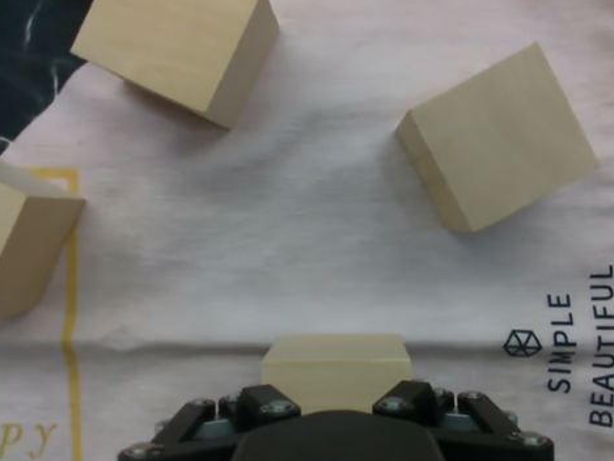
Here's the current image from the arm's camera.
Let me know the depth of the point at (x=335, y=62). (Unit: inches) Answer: About 11.8 inches from the camera.
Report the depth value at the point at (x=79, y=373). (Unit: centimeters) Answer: I'd say 31.2 centimeters.
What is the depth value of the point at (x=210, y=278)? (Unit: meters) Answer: It's 0.305 meters away.
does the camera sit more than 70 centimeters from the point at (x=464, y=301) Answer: no
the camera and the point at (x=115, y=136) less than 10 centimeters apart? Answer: no
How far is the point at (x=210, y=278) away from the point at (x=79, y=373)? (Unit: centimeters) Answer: 8.2 centimeters or so.
